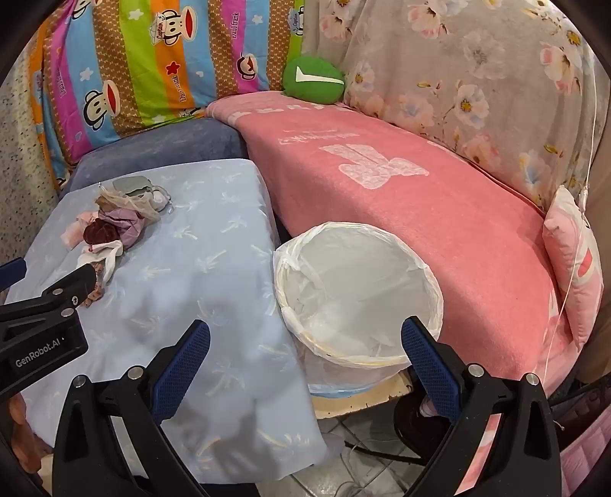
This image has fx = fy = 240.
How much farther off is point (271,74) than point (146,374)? 942 mm
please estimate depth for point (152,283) 290 mm
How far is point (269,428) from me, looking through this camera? 193 mm
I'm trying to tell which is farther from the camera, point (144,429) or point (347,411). point (347,411)
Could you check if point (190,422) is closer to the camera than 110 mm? no
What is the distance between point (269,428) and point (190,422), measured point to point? 84 mm
